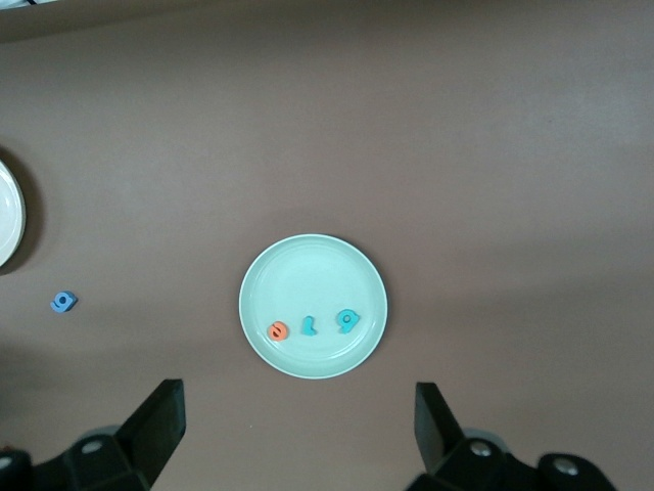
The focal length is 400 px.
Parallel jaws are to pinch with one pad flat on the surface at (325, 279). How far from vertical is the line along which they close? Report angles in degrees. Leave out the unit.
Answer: 0
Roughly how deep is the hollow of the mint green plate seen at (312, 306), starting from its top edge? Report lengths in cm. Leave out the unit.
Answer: 2.0
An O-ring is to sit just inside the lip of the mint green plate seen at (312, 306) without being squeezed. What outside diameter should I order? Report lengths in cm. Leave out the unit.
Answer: 18.8
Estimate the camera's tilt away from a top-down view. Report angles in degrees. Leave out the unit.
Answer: 8
